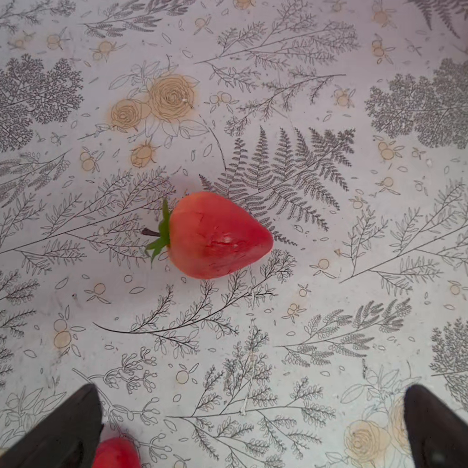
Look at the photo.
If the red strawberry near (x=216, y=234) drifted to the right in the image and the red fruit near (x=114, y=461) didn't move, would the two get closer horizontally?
No

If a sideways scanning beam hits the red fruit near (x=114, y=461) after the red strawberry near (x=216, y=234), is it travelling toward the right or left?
Left

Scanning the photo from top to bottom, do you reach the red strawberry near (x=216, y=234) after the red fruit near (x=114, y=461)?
No

